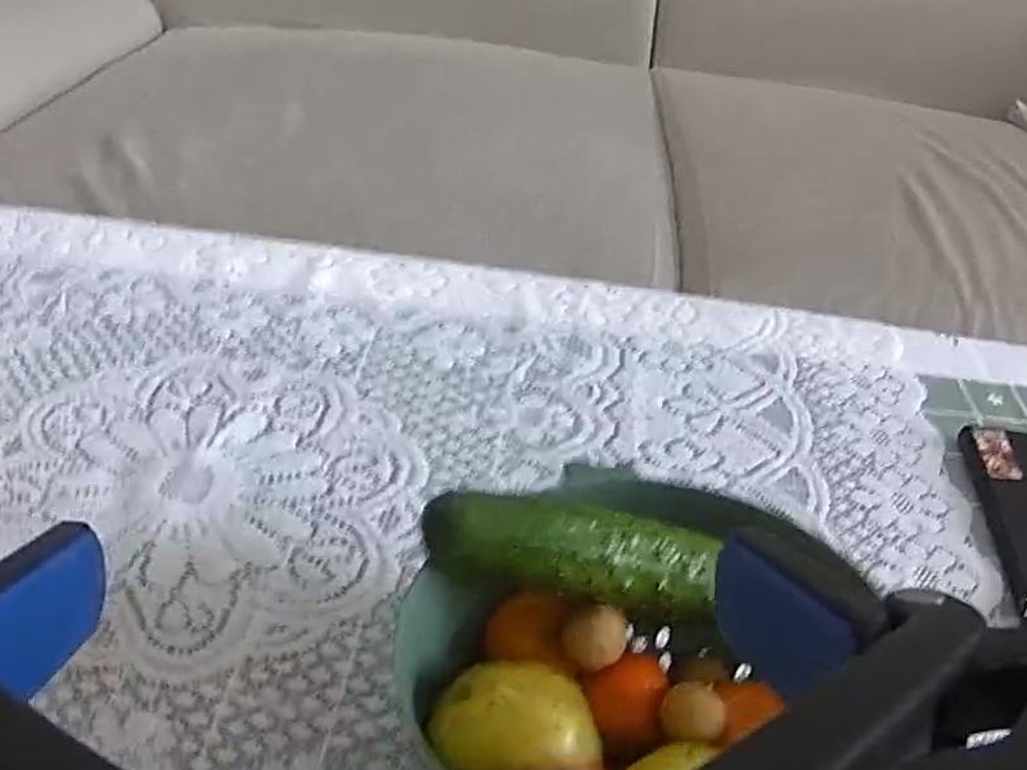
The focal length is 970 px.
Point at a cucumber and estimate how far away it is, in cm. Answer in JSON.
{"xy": [652, 567], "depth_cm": 35.4}
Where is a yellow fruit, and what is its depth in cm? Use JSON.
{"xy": [501, 719], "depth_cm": 31.5}
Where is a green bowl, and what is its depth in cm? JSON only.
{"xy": [444, 615], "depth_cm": 36.5}
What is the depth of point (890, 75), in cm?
125.7
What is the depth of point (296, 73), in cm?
110.8
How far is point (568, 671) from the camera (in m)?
0.36
